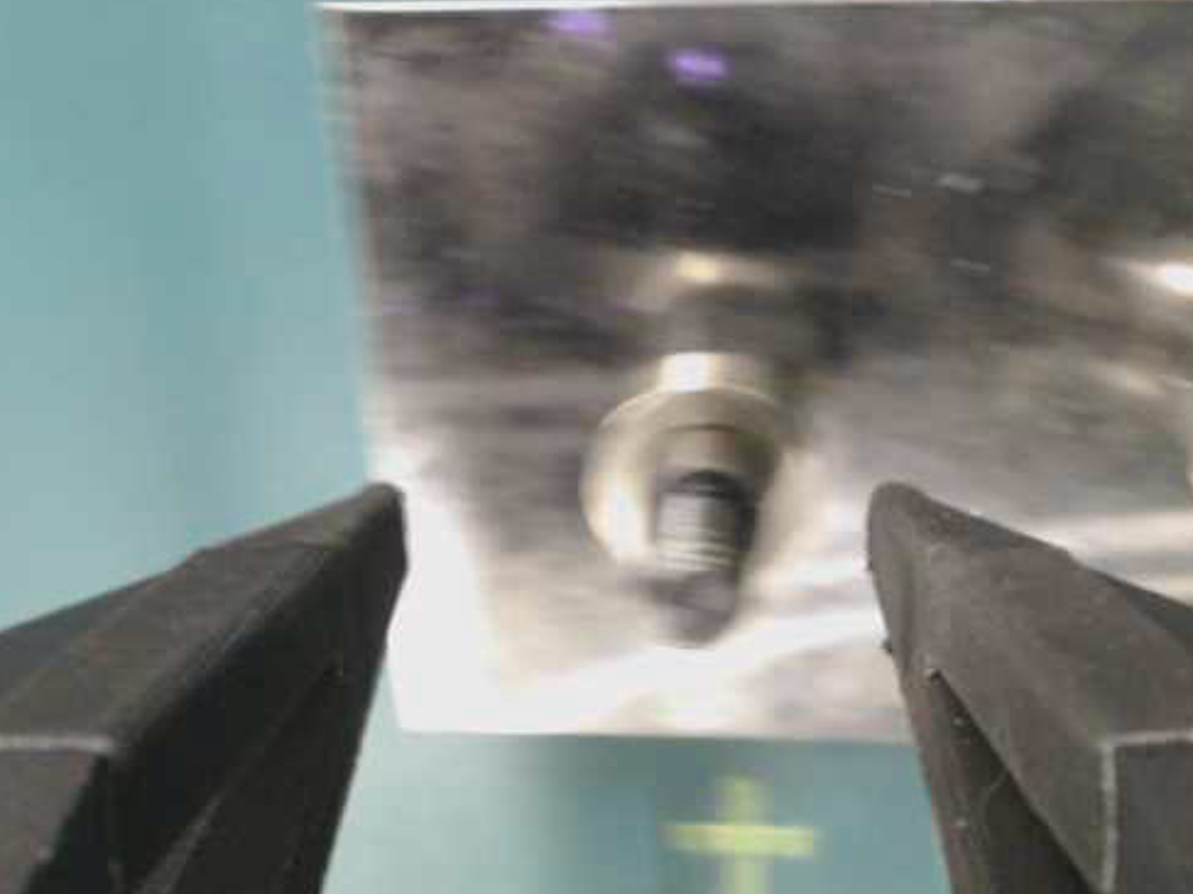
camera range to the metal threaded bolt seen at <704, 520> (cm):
16
